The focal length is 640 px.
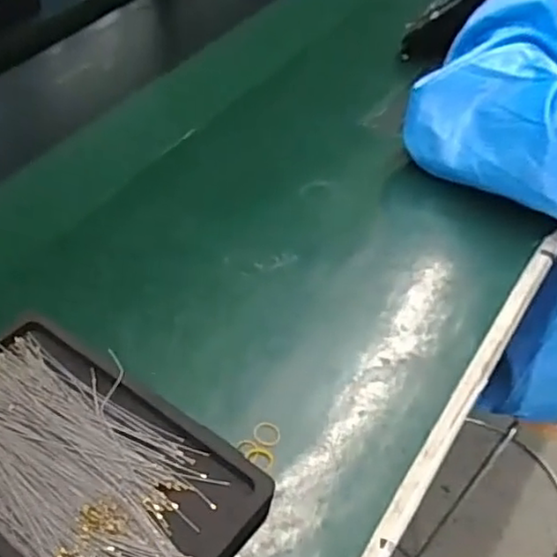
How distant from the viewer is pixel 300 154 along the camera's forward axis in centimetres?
72.0

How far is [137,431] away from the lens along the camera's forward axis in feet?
1.439

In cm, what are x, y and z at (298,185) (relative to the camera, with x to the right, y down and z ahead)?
(1.5, -9.0, 67.7)

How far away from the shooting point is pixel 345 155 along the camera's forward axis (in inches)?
28.51

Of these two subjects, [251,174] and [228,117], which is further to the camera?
[228,117]

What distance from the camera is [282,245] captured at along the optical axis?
0.625 m

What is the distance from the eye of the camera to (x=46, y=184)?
64.0cm

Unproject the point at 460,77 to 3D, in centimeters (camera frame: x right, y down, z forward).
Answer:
(16.8, -19.0, 69.7)

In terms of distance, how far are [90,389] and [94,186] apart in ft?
0.866

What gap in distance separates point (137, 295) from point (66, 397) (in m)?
0.134

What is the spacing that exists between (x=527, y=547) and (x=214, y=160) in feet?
3.268

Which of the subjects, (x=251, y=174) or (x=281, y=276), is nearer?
(x=281, y=276)

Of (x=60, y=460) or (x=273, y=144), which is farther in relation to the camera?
(x=273, y=144)

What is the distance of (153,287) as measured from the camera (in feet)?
1.861

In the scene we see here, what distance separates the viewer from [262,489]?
0.415m

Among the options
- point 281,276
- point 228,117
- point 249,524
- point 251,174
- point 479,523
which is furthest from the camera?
point 479,523

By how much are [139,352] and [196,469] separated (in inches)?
4.76

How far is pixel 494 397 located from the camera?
2.917 feet

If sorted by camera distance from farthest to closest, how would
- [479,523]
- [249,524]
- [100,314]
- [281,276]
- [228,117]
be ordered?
1. [479,523]
2. [228,117]
3. [281,276]
4. [100,314]
5. [249,524]

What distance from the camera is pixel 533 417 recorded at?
0.851 metres

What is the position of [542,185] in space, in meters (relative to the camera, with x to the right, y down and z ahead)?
(0.233, -0.079, 0.655)

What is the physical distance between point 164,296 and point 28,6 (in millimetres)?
582

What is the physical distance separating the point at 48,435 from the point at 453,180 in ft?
1.571
